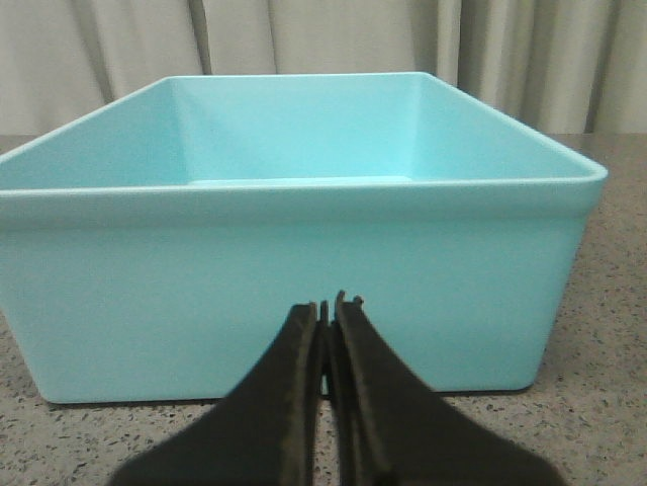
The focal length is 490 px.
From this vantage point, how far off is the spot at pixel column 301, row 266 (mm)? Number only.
185

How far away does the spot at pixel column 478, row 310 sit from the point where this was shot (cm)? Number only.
19.6

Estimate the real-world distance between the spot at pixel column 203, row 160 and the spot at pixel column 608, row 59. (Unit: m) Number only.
0.536

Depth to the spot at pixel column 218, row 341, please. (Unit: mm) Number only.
201

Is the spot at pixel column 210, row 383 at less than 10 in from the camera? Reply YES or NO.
YES

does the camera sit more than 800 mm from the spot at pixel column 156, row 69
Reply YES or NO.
NO

